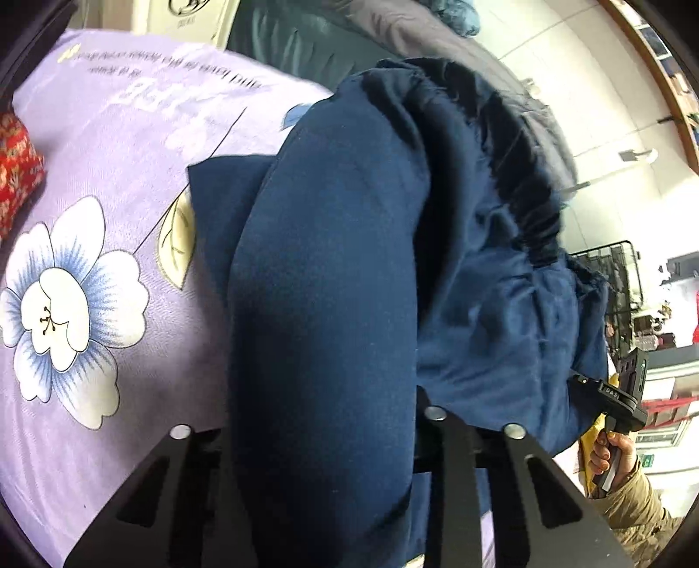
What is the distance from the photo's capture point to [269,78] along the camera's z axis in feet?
0.639

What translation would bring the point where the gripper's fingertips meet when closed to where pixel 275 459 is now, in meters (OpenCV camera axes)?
(-0.018, 0.008, -0.075)

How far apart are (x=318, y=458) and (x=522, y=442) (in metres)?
0.061

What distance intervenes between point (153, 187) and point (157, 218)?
0.023 m

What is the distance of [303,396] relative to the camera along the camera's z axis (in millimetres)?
62

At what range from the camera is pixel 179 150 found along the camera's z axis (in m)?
0.139

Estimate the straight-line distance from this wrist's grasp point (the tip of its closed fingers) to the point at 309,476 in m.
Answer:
0.078

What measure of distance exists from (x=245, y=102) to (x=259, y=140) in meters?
0.053

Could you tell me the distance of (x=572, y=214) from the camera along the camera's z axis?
102.4cm

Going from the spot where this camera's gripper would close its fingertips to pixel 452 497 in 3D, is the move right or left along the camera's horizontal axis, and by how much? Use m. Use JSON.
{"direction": "right", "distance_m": 0.024}

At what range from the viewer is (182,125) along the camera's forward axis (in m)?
0.142

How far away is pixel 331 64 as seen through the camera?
61.9 centimetres

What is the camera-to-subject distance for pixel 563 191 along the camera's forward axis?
519 millimetres

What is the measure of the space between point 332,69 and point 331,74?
0.019m

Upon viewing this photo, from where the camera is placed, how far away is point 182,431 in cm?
6.4

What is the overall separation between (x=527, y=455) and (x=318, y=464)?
5.8cm

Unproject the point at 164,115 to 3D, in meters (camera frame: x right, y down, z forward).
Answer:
(-0.144, -0.137, 0.135)

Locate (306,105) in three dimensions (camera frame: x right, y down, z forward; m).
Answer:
(-0.040, -0.179, 0.208)

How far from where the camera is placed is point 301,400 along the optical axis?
0.061 m

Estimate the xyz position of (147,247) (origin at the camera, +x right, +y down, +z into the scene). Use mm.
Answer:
(-122, -27, 126)
